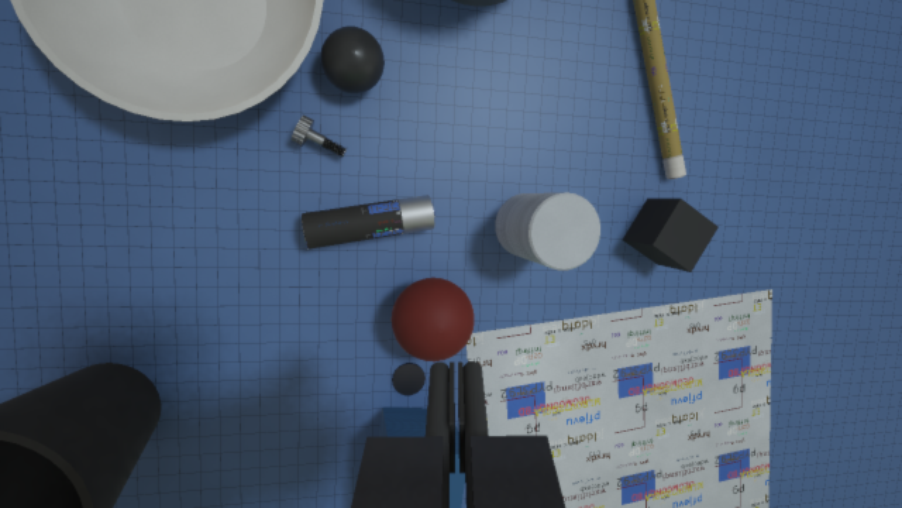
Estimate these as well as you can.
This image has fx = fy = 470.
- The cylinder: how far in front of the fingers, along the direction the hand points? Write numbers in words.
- Eleven centimetres.
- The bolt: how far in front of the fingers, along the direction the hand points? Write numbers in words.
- Fourteen centimetres.
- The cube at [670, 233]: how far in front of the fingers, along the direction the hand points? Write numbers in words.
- Fourteen centimetres.
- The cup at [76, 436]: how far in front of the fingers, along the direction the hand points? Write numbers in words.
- Three centimetres.
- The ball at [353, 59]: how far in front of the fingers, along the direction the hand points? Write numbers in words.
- Thirteen centimetres.
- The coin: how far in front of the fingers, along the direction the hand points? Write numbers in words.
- Twelve centimetres.
